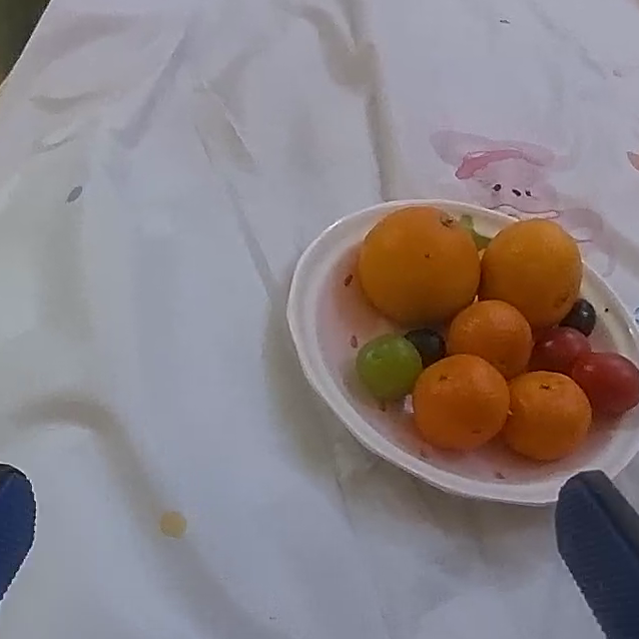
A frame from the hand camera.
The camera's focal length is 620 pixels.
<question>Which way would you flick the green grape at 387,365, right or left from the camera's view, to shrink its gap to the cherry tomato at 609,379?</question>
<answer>right</answer>
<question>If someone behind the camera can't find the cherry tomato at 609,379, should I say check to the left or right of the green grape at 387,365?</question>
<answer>right</answer>
